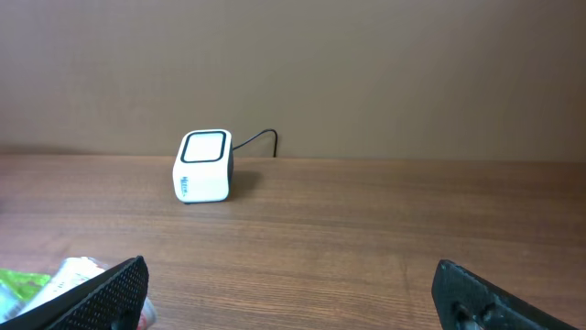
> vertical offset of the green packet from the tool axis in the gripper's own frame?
down by 195 millimeters
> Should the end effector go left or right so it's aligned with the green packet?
left
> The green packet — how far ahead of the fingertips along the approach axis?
176 millimeters
